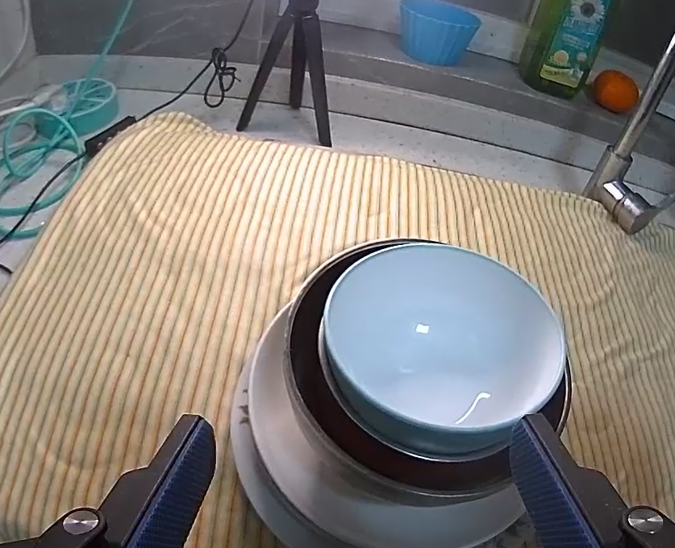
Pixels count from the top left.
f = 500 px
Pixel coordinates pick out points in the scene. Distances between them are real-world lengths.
The straight-line distance between the point at (580, 79) and the point at (564, 53) is 5 cm.
From the viewpoint of this photo, the point at (496, 435) is 17 cm away.
The camera depth at the point at (493, 176) is 59 cm.
From the look of it, the point at (506, 163) is 61 cm from the camera.
The distance from the camera to the point at (580, 79) exceeds that to the point at (338, 182) by 11 cm.
The direct distance between the point at (506, 163) and the point at (493, 176) works out to 5 cm.
The z-distance from the camera to the point at (265, 156) is 49 cm.
